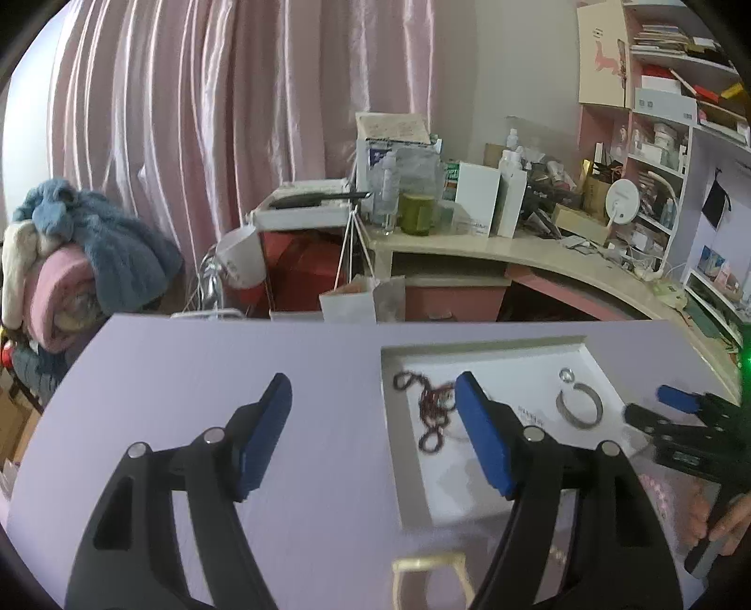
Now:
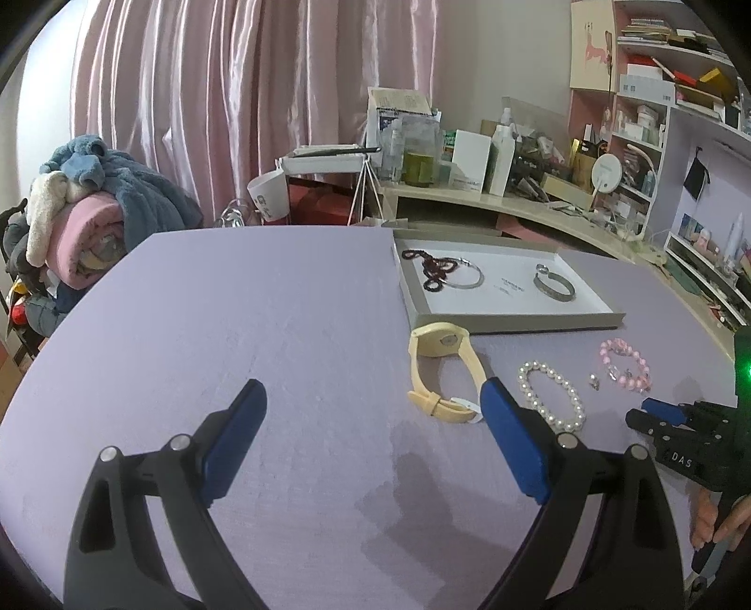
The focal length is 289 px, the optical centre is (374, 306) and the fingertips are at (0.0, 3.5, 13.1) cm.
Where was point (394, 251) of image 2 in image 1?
[383, 381]
